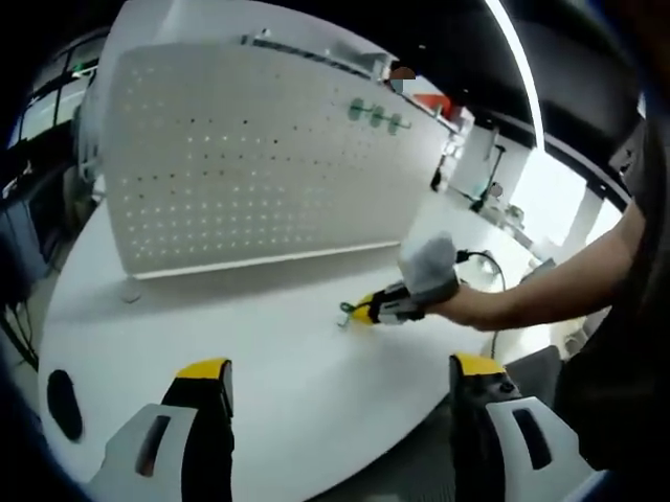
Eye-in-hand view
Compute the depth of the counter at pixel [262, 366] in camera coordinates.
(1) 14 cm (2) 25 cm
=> 2
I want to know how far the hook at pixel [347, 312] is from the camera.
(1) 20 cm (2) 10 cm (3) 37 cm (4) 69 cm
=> 3
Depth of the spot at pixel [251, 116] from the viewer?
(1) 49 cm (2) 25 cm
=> 2
